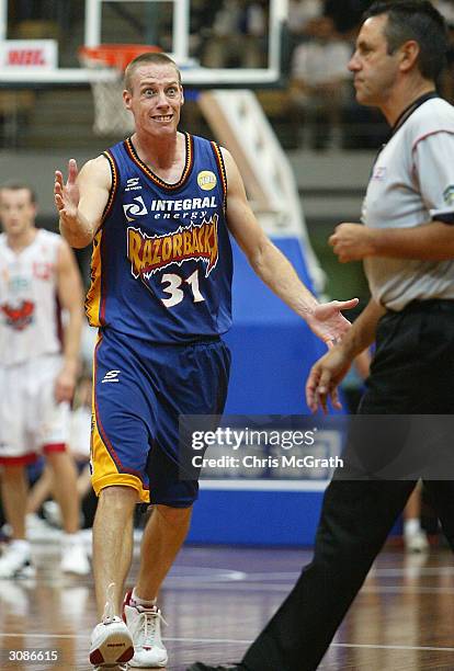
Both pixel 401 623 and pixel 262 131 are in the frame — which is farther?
pixel 262 131

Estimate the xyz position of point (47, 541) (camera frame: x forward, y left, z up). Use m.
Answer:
(23.67, 1.58, -1.81)

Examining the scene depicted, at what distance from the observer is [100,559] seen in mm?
9211

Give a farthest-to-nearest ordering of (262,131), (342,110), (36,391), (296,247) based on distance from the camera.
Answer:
(342,110) > (262,131) > (296,247) > (36,391)

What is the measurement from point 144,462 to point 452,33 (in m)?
26.2

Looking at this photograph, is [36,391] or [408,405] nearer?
[408,405]

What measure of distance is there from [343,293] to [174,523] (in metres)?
34.9

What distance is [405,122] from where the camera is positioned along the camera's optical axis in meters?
8.26

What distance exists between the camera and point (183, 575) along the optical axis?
56.2 ft

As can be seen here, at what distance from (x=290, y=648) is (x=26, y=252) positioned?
10326 millimetres

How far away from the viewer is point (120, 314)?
33.0 feet

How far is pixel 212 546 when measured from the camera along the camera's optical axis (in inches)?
838

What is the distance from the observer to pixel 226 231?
10.6m

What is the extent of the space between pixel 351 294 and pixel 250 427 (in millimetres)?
29137

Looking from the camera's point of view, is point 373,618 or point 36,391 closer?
point 373,618

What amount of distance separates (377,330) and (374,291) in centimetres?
14

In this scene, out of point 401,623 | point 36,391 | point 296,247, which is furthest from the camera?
point 296,247

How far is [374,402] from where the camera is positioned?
8.09 meters

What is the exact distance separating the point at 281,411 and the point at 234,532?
167 cm

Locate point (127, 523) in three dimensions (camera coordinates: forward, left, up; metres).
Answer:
(9.33, 0.34, -0.65)

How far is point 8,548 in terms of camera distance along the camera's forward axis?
17.3 meters

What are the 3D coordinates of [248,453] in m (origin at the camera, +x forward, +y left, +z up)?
(16.86, -0.13, -0.74)

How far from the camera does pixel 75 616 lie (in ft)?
42.1
